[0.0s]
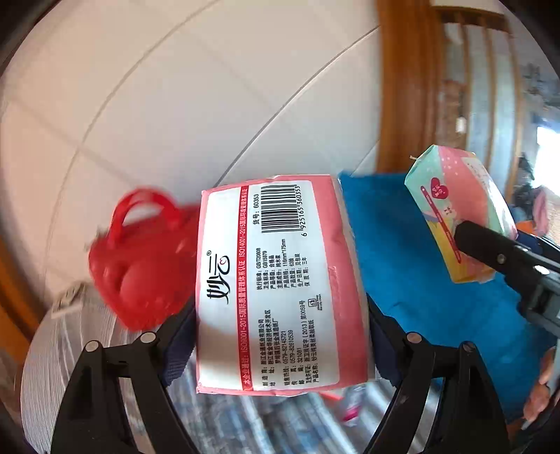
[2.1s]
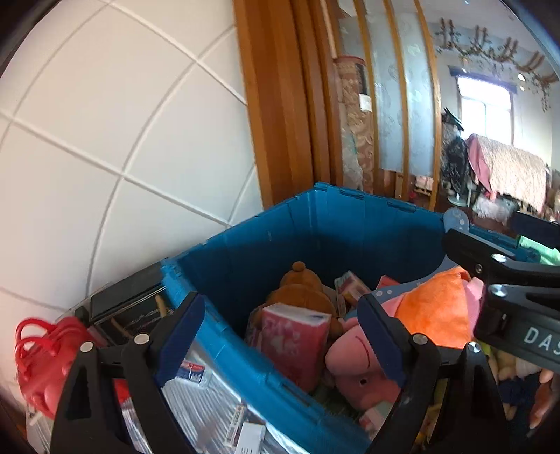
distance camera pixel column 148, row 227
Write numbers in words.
fifty-four centimetres
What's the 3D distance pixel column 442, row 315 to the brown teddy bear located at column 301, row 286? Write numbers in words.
twenty-five centimetres
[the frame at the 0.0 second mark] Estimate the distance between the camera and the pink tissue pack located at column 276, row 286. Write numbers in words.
nine centimetres
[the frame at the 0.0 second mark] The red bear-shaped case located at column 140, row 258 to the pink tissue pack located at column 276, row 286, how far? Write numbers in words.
thirty-four centimetres
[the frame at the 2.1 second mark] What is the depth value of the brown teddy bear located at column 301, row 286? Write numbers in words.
thirty-six centimetres
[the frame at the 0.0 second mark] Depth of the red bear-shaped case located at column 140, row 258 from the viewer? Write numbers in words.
thirty-two centimetres
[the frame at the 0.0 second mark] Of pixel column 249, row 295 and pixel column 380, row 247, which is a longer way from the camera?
pixel column 380, row 247
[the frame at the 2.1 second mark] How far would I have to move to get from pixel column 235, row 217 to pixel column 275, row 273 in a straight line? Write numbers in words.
thirty-eight centimetres
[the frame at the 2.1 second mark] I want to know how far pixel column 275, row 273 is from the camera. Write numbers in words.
forty-seven centimetres
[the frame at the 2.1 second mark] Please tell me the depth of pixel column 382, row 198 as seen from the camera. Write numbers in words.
forty centimetres
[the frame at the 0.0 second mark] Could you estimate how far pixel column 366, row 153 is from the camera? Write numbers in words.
eighty-two centimetres
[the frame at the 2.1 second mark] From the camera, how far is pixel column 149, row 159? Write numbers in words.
forty-nine centimetres
